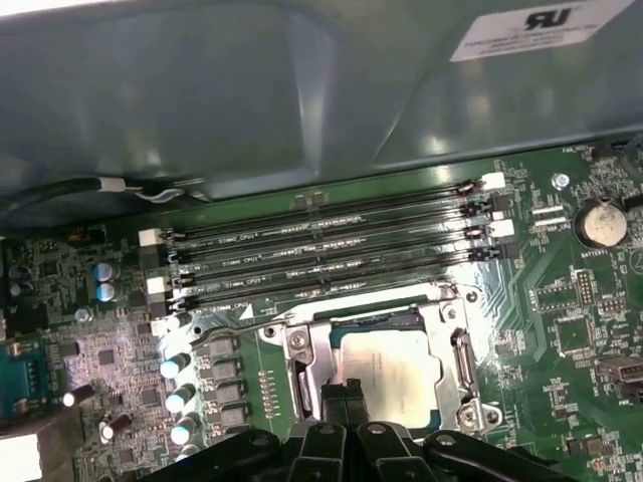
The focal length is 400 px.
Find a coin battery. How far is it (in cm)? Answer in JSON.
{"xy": [601, 223], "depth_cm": 18.1}
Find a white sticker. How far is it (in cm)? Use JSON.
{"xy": [532, 25], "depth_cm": 7.5}
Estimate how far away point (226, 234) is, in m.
0.18
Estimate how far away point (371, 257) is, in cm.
18.2
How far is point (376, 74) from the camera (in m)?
0.09
